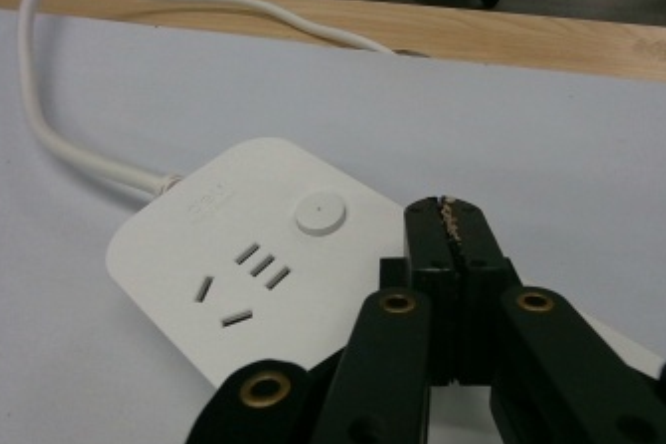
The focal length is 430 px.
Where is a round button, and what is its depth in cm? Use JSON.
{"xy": [321, 210], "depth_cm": 12.3}
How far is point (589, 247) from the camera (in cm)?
15.3
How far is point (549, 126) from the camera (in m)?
0.195
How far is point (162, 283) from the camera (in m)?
0.113
